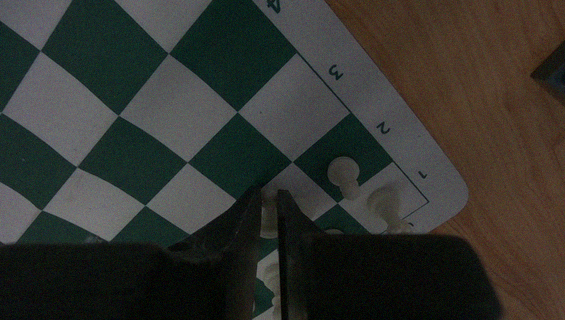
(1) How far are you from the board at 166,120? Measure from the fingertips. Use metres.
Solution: 0.061 m
